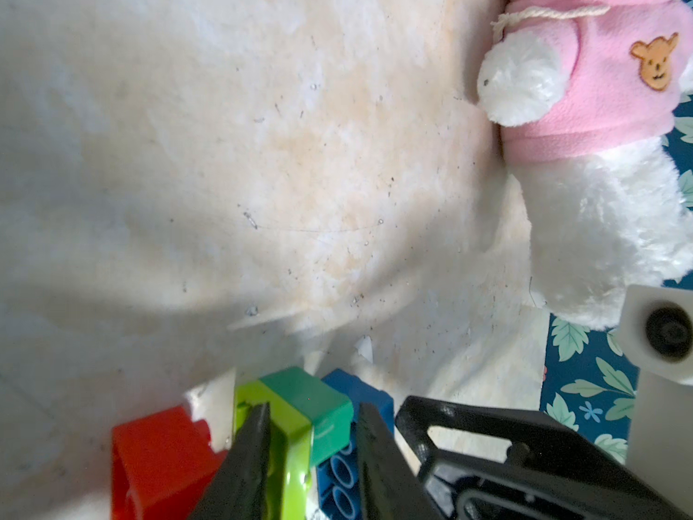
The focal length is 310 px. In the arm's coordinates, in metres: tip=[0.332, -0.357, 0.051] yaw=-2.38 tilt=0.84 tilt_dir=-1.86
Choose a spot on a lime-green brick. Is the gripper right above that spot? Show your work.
Lime-green brick: at (297, 438)
Where the gripper would land: (316, 417)
Offset right in the image ≈ -0.008 m
Offset up in the image ≈ -0.002 m
Image right, in the arm's axes = (cos(yaw), sin(yaw)) = (cos(-2.38), sin(-2.38)) = (-0.724, -0.690)
Image up, in the arm's axes = (-sin(yaw), cos(yaw)) = (0.690, -0.724)
Move = offset right * image right + offset up * image up = -0.008 * (-0.724, -0.690) + (-0.002) * (0.690, -0.724) = (0.004, 0.007) m
New position = tip + move = (0.332, -0.357) + (0.004, 0.007) = (0.336, -0.350) m
Length of the move = sqrt(0.004^2 + 0.007^2) = 0.008 m
Lined up (within 0.02 m)? 0.008 < 0.02, so yes
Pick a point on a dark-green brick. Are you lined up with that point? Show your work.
Dark-green brick: at (312, 399)
Where the gripper would land: (316, 417)
Offset right in the image ≈ 0.006 m
Offset up in the image ≈ -0.001 m
Image right, in the arm's axes = (cos(yaw), sin(yaw)) = (cos(-2.38), sin(-2.38)) = (-0.724, -0.690)
Image up, in the arm's axes = (-sin(yaw), cos(yaw)) = (0.690, -0.724)
Move = offset right * image right + offset up * image up = 0.006 * (-0.724, -0.690) + (-0.001) * (0.690, -0.724) = (-0.005, -0.003) m
New position = tip + move = (0.332, -0.357) + (-0.005, -0.003) = (0.327, -0.360) m
Length of the move = sqrt((-0.005)^2 + (-0.003)^2) = 0.006 m
Lined up (within 0.02 m)? 0.006 < 0.02, so yes
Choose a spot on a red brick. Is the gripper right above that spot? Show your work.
Red brick: at (157, 454)
Where the gripper would land: (316, 417)
Offset right in the image ≈ -0.040 m
Offset up in the image ≈ 0.000 m
Image right, in the arm's axes = (cos(yaw), sin(yaw)) = (cos(-2.38), sin(-2.38)) = (-0.724, -0.690)
Image up, in the arm's axes = (-sin(yaw), cos(yaw)) = (0.690, -0.724)
Move = offset right * image right + offset up * image up = -0.040 * (-0.724, -0.690) + 0.000 * (0.690, -0.724) = (0.029, 0.028) m
New position = tip + move = (0.332, -0.357) + (0.029, 0.028) = (0.361, -0.329) m
Length of the move = sqrt(0.029^2 + 0.028^2) = 0.040 m
Lined up (within 0.02 m)? 0.040 >= 0.02, so no
